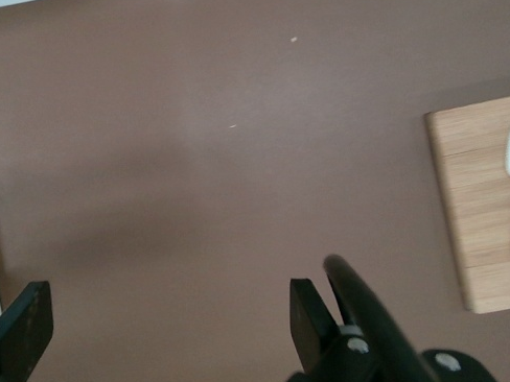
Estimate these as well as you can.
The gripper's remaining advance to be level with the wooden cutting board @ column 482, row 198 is 11 in.
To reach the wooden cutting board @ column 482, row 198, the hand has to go right.
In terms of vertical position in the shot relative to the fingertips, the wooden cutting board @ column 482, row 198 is further up.
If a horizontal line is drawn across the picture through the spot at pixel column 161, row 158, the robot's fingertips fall below it.
